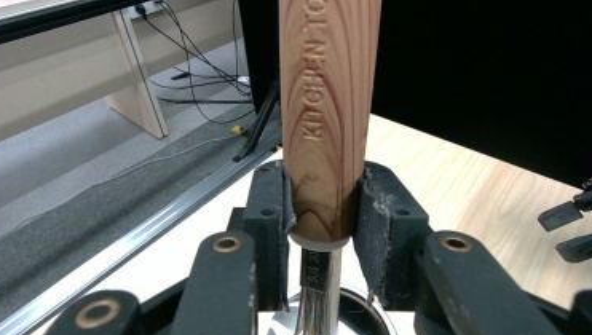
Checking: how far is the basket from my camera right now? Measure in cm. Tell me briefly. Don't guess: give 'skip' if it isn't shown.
skip
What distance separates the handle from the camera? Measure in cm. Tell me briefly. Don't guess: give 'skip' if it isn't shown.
Roughly 8.5 cm from the viewpoint.
